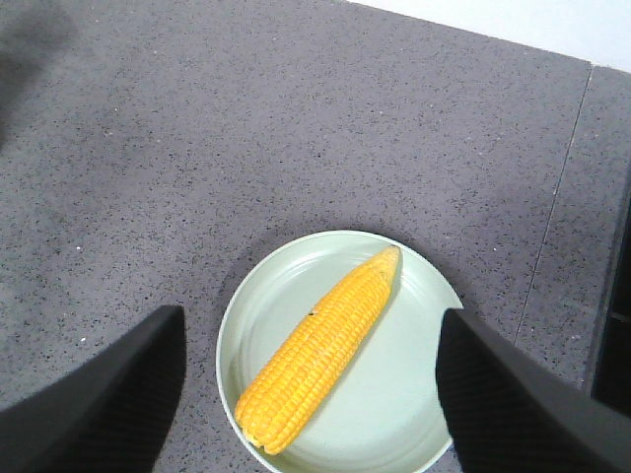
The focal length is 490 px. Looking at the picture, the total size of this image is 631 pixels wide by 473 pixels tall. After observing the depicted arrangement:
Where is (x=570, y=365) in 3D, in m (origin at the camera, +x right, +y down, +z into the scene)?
(0.198, 0.113, 0.384)

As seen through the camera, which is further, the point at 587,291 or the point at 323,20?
the point at 323,20

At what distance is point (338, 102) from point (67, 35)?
329mm

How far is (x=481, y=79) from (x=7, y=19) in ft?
1.818

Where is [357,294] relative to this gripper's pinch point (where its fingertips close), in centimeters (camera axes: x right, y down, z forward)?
(3.1, 2.6, 25.3)

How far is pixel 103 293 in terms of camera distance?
1.370 ft

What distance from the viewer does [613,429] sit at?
0.231ft

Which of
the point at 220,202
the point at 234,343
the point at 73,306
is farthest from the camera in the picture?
the point at 220,202

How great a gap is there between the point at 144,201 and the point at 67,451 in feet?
1.373

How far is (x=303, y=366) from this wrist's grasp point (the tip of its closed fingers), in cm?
23.7

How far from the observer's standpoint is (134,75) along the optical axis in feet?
1.744

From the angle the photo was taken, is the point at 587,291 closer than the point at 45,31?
Yes

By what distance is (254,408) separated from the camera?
0.334 m

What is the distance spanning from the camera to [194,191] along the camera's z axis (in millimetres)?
465

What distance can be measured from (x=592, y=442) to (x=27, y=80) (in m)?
0.618

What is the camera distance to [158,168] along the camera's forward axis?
0.476m

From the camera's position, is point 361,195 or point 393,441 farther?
point 361,195

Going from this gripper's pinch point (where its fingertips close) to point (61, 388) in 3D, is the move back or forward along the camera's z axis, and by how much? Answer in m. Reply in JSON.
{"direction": "back", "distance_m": 0.042}

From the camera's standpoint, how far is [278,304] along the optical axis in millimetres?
408

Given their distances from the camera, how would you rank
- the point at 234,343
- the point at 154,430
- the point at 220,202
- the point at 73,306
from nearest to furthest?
the point at 154,430, the point at 234,343, the point at 73,306, the point at 220,202

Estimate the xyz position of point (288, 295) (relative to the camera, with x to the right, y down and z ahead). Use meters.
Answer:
(-0.024, 0.063, 0.411)

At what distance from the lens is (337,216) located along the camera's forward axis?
1.482 feet

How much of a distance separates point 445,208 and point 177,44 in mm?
347

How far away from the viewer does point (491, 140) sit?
475 millimetres

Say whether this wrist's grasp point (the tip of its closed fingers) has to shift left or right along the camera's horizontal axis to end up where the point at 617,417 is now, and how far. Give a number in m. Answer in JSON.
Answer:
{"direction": "right", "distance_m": 0.045}

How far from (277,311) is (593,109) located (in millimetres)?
366

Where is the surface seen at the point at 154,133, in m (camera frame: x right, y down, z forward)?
(-0.165, -0.089, 0.495)
